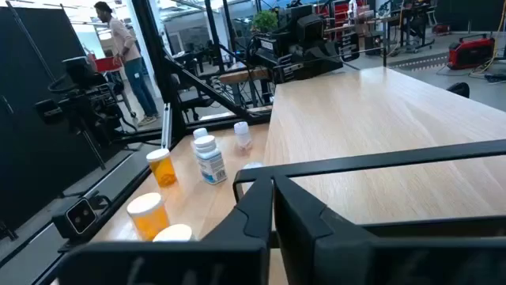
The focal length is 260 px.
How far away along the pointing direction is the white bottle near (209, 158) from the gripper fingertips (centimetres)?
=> Around 33.1cm to go.
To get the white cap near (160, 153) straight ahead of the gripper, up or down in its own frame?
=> In the gripper's frame, pointing straight at the white cap near (160, 153) requires the gripper to move down.
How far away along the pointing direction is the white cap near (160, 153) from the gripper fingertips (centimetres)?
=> Around 36.7cm to go.
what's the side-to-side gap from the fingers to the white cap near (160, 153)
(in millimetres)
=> I'd say 190mm to the left.
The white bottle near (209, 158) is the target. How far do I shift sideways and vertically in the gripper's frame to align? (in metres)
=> The gripper should go 0.088m to the left and 0.136m down.
